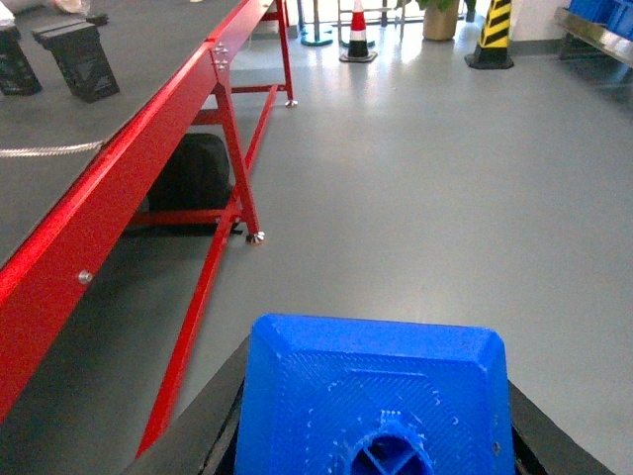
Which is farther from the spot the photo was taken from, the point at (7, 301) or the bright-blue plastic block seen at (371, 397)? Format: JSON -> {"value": "point at (7, 301)"}
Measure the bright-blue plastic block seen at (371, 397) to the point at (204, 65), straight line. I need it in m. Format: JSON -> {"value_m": 1.168}
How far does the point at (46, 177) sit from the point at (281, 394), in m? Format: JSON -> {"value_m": 0.692}
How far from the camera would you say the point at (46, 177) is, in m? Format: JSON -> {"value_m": 0.600}
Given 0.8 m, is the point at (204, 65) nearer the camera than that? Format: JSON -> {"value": false}
